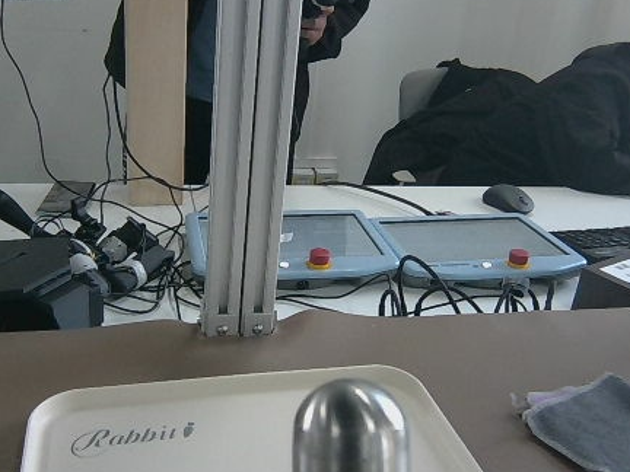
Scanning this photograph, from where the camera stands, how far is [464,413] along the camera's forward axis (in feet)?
2.050

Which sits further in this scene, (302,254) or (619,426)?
(302,254)

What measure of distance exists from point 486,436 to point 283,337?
217 mm

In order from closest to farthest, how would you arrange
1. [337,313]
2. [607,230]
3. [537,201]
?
[337,313]
[607,230]
[537,201]

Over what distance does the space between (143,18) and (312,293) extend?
521 mm

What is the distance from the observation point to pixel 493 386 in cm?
67.0

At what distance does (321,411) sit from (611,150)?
4.926 ft

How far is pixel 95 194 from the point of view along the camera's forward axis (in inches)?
45.63

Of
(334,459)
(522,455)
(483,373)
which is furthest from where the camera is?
(483,373)

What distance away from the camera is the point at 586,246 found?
3.713 feet

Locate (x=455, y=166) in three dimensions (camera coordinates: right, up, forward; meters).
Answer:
(0.366, 0.180, 1.780)

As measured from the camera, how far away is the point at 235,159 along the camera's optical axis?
22.10 inches

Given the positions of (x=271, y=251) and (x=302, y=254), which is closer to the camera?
(x=271, y=251)

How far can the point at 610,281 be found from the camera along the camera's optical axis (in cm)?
86.0

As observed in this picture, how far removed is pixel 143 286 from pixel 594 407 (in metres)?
0.575

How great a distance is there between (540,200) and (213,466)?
1069 mm

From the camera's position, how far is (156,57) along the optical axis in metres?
1.101

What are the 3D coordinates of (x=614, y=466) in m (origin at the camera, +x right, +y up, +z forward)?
(0.245, -0.189, 0.555)

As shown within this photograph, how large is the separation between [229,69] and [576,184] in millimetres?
1183

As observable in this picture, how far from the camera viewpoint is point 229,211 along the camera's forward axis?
0.578 m

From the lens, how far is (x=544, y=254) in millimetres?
1072

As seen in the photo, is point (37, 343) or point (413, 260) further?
point (413, 260)

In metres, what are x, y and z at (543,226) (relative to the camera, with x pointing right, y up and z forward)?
(0.422, 0.017, 1.263)
